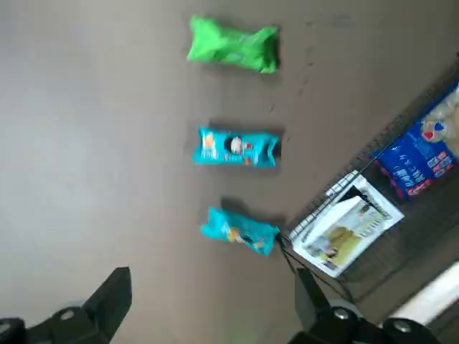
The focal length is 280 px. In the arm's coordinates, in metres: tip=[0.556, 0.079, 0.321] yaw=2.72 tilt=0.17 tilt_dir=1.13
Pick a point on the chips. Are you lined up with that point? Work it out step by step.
Chips: at (237, 150)
Spot straight below the gripper: (225, 158)
Error right in the image ≈ 0.017 m
Error up in the image ≈ 0.012 m
Image right, in the arm's axes = (cos(yaw), sin(yaw)) = (cos(2.72), sin(2.72)) = (-0.912, 0.409)
Image up, in the arm's axes = (-sin(yaw), cos(yaw)) = (-0.409, -0.912)
Move = error right · image right + error up · image up = 0.017 · (-0.912, 0.409) + 0.012 · (-0.409, -0.912) = (-0.020, -0.004) m
New position = tip + move = (0.556, 0.079) + (-0.020, -0.004) = (0.536, 0.075) m
Distance to move = √((-0.020)² + (-0.004)²) = 0.02040 m
Lined up (within 0.02 m)? 0.02040 ≥ 0.02, so no
